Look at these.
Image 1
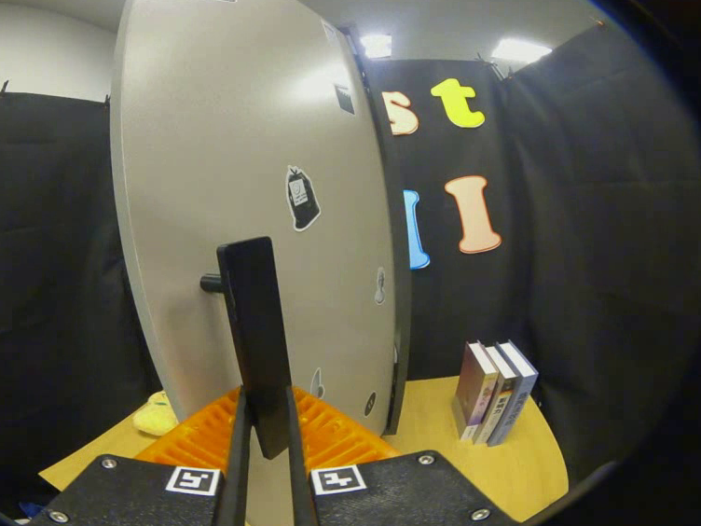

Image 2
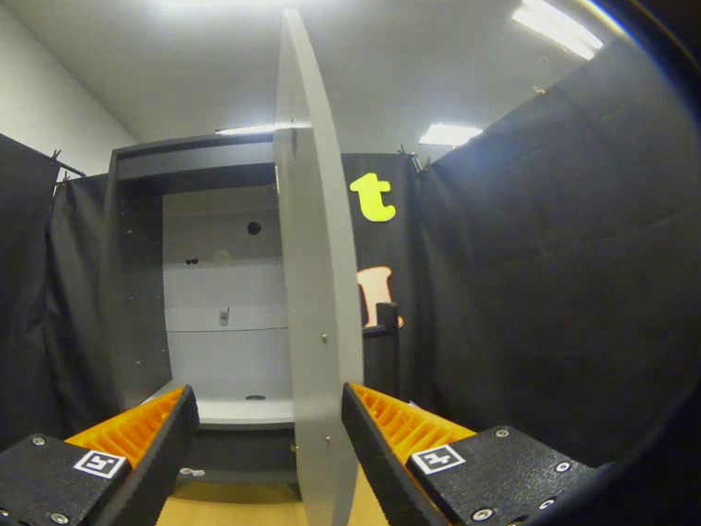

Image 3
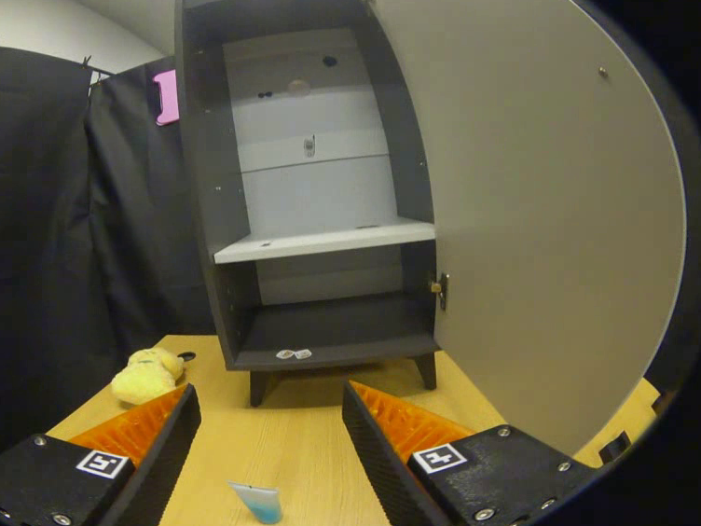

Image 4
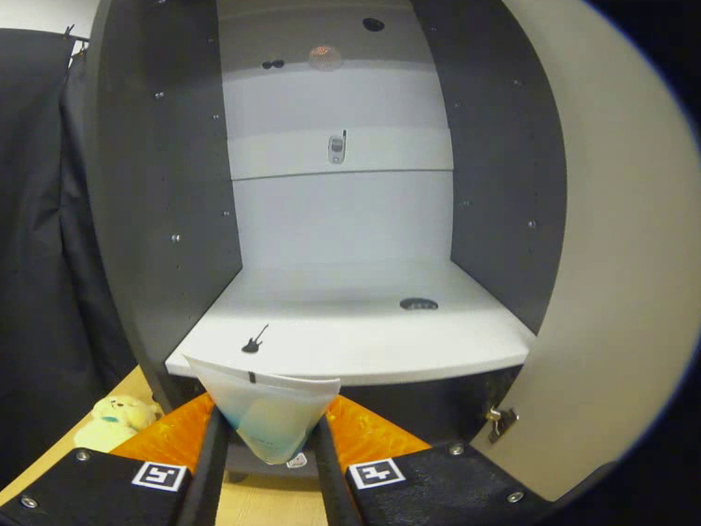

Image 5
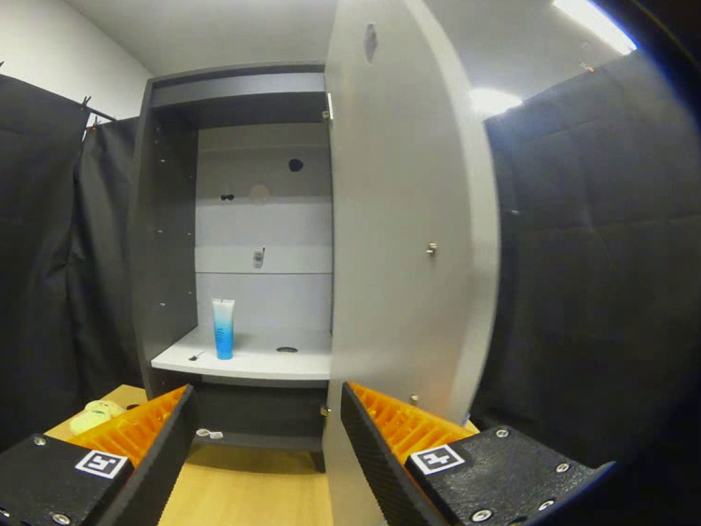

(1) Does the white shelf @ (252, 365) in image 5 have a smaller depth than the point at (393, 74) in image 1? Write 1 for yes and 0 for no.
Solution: 1
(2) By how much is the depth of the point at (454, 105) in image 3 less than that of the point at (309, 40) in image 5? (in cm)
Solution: 160.1cm
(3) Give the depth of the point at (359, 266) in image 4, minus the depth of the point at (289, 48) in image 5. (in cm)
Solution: -151.6cm
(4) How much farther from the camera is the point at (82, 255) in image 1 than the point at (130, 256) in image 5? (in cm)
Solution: 47.0cm
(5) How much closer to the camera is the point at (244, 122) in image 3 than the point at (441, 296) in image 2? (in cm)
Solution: 61.6cm
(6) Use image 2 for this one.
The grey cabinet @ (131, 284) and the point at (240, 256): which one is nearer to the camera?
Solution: the grey cabinet @ (131, 284)
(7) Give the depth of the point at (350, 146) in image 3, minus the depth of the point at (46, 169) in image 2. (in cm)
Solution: -24.0cm
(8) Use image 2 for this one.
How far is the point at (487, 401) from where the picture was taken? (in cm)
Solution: 94.4cm
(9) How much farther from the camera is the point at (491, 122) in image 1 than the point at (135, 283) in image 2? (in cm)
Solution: 52.8cm
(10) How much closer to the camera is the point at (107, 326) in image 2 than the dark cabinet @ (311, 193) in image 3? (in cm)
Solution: 26.0cm
